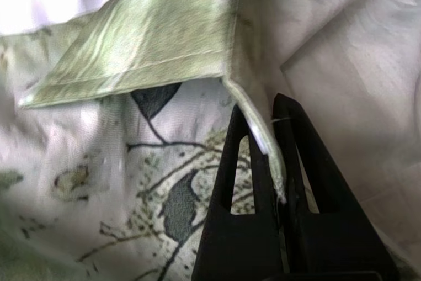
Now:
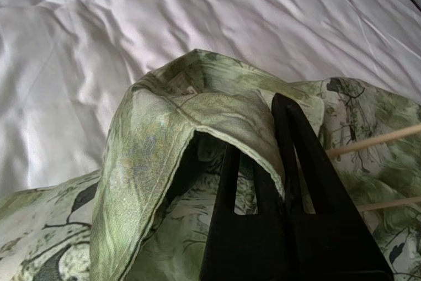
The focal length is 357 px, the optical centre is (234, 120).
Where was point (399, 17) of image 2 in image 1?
out of view
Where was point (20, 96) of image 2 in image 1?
out of view
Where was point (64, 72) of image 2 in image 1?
out of view
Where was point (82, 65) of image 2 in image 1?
out of view
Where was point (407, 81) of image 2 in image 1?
out of view
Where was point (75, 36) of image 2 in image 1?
out of view
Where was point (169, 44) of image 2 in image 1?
out of view
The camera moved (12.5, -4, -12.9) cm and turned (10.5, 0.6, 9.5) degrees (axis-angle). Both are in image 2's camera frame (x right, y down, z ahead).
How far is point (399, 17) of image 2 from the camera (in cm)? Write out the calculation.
Match in image 1: out of view, so can't triangulate
Estimated depth: about 58.4 cm
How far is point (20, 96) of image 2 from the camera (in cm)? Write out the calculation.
Match in image 1: out of view, so can't triangulate
Estimated depth: about 31.7 cm
